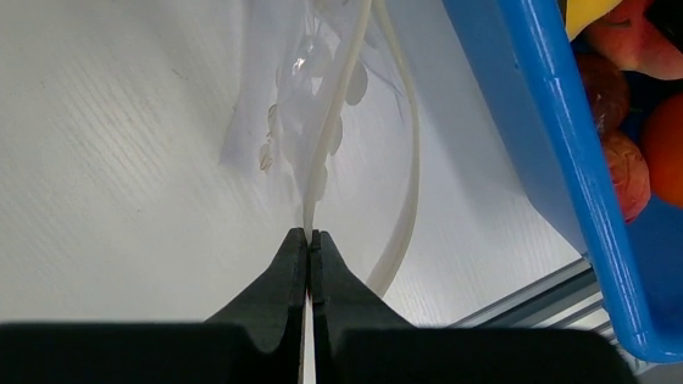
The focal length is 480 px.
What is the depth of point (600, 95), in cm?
25.6
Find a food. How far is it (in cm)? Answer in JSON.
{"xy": [676, 127], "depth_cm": 26.8}
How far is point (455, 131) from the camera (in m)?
0.31
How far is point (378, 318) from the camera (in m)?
0.08
